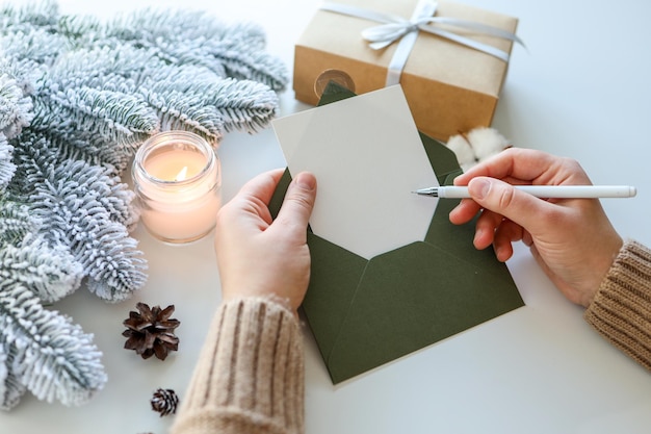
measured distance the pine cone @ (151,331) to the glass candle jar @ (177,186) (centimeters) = 10
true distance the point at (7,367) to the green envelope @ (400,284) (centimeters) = 25
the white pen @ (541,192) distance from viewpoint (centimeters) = 64
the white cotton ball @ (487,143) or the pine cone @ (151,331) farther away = white cotton ball
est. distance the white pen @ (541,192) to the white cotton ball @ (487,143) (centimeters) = 9
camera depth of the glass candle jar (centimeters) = 62
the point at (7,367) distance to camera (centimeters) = 56
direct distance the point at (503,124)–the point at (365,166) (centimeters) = 15
